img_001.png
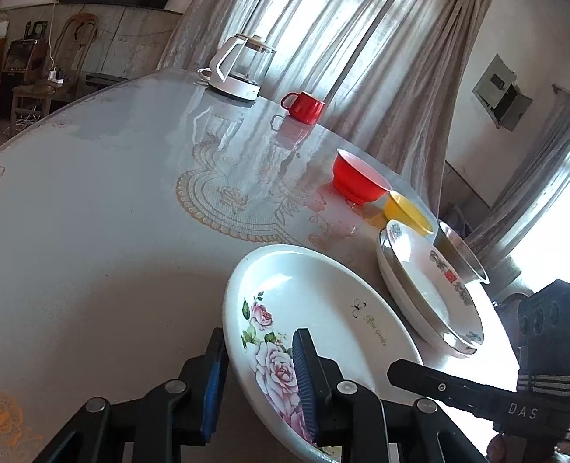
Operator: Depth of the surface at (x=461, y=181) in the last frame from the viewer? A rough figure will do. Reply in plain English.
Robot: In camera coordinates, the surface at (x=461, y=181) in the last frame has a depth of 239 cm.
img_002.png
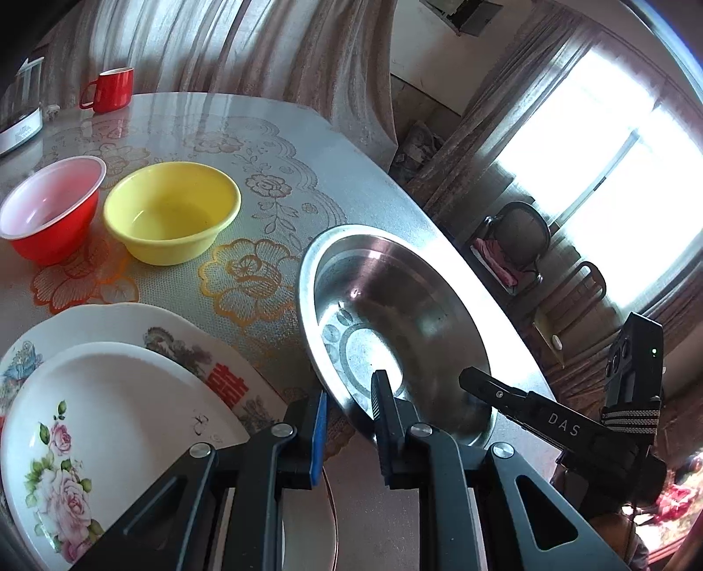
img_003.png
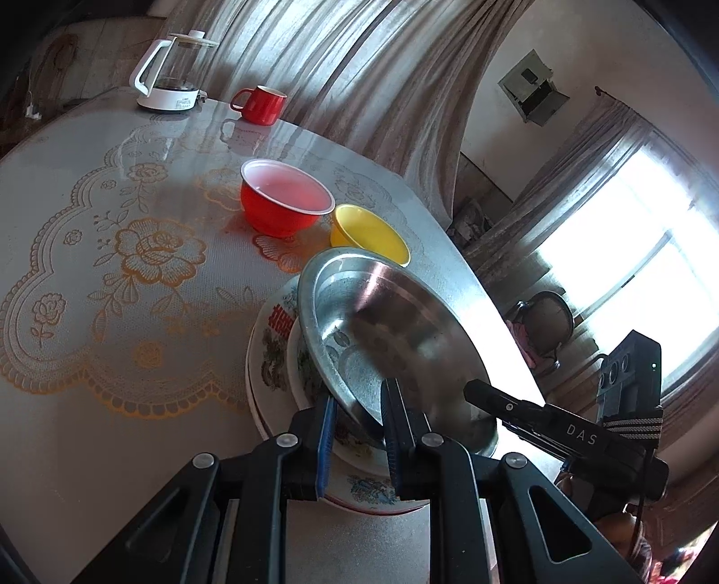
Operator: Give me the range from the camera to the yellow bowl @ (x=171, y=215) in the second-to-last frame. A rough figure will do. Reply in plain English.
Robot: The estimated depth of the yellow bowl @ (x=171, y=215) in the second-to-last frame from the camera is 19 cm.
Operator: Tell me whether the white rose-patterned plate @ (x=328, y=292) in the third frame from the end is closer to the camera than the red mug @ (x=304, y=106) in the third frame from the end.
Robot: yep
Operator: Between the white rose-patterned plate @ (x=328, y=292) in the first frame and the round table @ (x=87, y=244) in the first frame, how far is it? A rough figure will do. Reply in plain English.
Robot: The distance from the round table @ (x=87, y=244) in the first frame to the white rose-patterned plate @ (x=328, y=292) in the first frame is 17 cm.
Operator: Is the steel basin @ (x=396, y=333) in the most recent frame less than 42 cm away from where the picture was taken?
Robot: yep
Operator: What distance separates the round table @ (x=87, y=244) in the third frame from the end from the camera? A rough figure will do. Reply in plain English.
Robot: The scene depth at the round table @ (x=87, y=244) in the third frame from the end is 14 cm.
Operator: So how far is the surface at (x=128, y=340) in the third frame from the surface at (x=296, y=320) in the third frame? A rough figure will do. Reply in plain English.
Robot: The vector from the surface at (x=128, y=340) in the third frame to the surface at (x=296, y=320) in the third frame has a length of 12 cm.
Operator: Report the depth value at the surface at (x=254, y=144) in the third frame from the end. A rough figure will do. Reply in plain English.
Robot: The depth of the surface at (x=254, y=144) in the third frame from the end is 41 cm.
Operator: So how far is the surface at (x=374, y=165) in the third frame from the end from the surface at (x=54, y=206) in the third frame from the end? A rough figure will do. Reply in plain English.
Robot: The vector from the surface at (x=374, y=165) in the third frame from the end to the surface at (x=54, y=206) in the third frame from the end has a length of 86 cm.
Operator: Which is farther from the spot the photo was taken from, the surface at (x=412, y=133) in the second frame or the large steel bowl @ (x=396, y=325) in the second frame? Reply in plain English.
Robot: Of the two, the surface at (x=412, y=133) in the second frame and the large steel bowl @ (x=396, y=325) in the second frame, the farther is the surface at (x=412, y=133) in the second frame.
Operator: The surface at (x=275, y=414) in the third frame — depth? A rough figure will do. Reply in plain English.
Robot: Relative to the camera, the surface at (x=275, y=414) in the third frame sits at a depth of 13 cm.
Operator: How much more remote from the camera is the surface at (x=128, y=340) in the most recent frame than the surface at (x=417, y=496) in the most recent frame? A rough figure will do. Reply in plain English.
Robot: From the camera, the surface at (x=128, y=340) in the most recent frame is more distant than the surface at (x=417, y=496) in the most recent frame by 7 cm.
